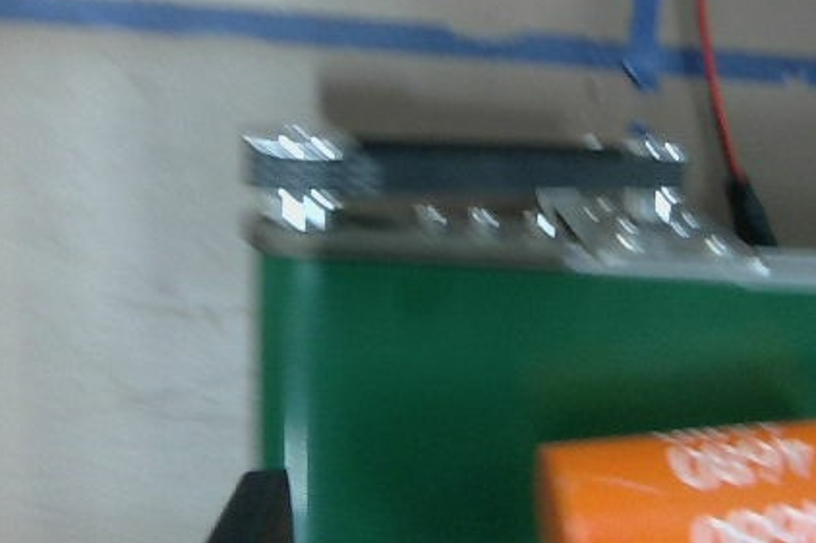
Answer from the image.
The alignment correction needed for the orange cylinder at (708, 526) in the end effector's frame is 39 millimeters to the right and 34 millimeters down.
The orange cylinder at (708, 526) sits 72 millimeters from the gripper's fingertips.
